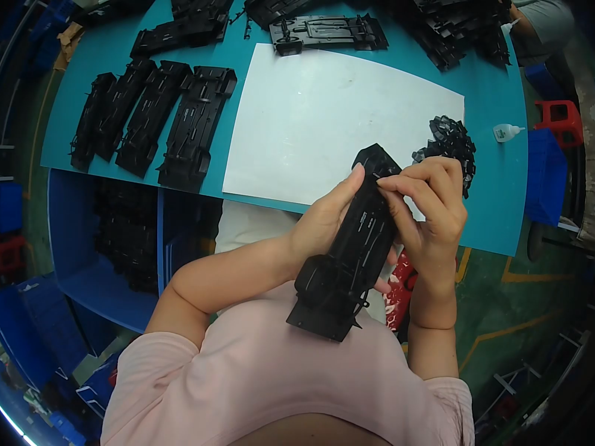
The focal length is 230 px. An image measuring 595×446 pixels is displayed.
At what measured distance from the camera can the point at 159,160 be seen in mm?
296

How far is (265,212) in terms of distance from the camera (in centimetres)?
39.6

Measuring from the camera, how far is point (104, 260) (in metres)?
0.79

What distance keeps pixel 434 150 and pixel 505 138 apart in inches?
7.79

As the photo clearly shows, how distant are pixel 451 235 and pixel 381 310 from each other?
1.116ft

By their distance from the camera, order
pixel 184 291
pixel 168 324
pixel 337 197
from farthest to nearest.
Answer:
1. pixel 184 291
2. pixel 168 324
3. pixel 337 197

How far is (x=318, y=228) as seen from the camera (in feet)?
0.61

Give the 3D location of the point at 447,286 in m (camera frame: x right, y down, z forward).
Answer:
(0.166, 0.071, 0.208)

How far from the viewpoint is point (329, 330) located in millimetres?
195

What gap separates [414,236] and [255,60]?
332 millimetres

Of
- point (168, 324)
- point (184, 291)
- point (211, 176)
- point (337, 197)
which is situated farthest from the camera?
point (211, 176)

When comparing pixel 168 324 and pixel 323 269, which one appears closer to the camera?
pixel 323 269

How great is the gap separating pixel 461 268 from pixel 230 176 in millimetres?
1467

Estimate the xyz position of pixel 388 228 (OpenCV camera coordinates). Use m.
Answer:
(0.092, 0.006, 0.220)

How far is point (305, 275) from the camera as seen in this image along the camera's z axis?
0.20 meters

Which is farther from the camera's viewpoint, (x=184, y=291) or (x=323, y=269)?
(x=184, y=291)

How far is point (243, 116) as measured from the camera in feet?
0.99

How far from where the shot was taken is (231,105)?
0.30m

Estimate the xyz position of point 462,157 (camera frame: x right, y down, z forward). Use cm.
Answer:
(26.6, -10.5, 28.9)

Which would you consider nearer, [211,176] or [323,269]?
[323,269]

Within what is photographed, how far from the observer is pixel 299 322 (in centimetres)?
18.0

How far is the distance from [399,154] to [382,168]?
0.445ft

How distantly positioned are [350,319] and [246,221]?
0.27 metres
